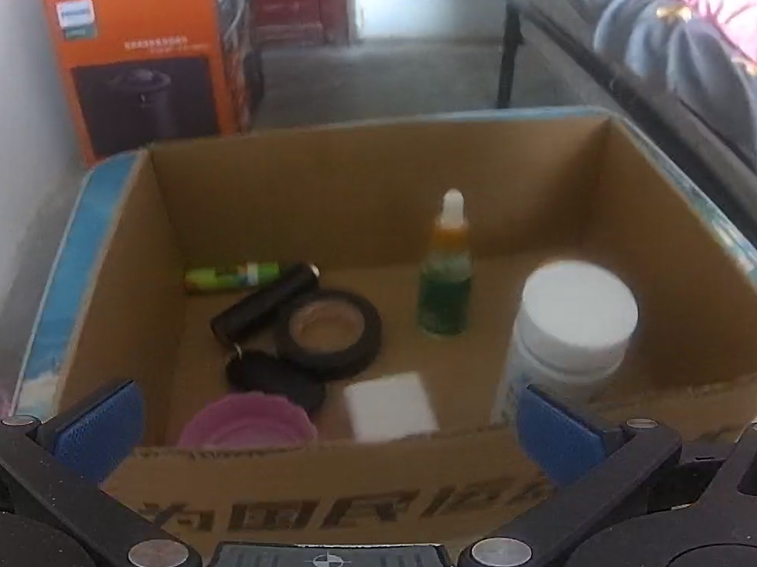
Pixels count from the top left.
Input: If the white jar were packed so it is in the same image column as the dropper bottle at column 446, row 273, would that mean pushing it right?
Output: No.
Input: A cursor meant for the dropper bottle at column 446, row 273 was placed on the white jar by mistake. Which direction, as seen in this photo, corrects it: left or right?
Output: Left.
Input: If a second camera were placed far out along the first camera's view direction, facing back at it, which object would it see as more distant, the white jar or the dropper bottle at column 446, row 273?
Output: The white jar.
